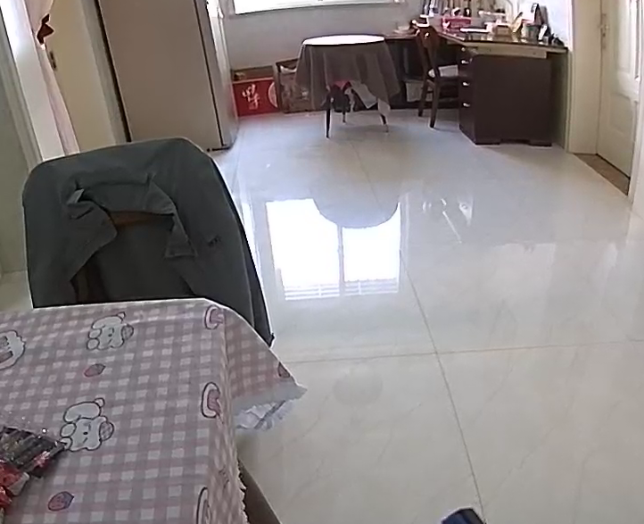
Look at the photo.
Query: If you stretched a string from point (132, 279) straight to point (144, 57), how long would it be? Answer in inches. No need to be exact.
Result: 109in
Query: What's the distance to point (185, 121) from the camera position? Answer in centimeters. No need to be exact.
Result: 383cm
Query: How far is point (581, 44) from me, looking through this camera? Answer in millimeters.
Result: 3353mm
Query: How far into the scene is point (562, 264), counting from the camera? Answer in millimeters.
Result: 2261mm
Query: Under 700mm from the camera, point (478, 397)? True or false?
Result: False
